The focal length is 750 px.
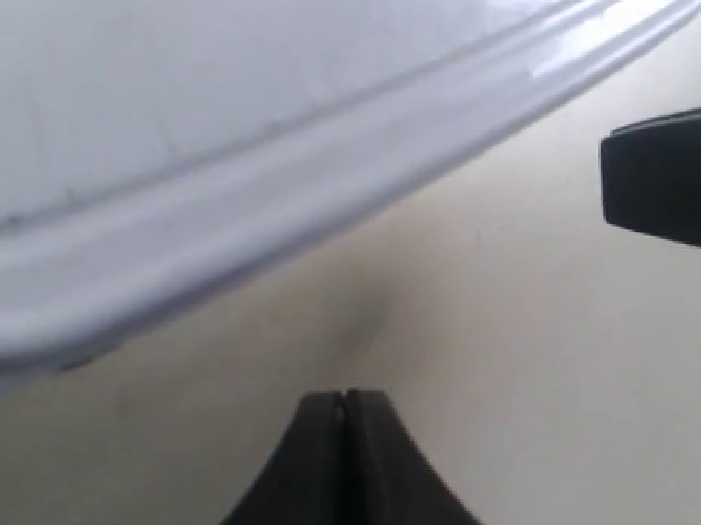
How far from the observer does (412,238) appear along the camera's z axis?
191mm

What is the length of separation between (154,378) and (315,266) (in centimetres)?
4.5

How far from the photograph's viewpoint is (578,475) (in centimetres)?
22.1

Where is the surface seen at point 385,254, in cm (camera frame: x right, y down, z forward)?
(0.9, -0.2, 18.6)

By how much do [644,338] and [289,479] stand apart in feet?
0.597

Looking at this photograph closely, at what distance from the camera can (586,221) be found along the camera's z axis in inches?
8.96

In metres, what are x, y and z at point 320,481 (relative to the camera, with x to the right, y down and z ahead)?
(-0.003, 0.025, 0.088)

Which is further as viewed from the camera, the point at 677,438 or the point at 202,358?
the point at 677,438

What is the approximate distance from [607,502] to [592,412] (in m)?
0.028

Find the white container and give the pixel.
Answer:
(234, 97)

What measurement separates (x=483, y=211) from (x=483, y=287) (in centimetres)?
2.1

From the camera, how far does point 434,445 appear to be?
7.58 inches

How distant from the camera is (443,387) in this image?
195 mm

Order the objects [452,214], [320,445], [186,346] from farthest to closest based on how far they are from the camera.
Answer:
[452,214] > [186,346] > [320,445]

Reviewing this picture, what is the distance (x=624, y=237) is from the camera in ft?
0.778

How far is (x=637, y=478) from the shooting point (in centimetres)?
23.6

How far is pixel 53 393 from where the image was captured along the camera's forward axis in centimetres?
14.2

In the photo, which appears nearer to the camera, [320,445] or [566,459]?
[320,445]
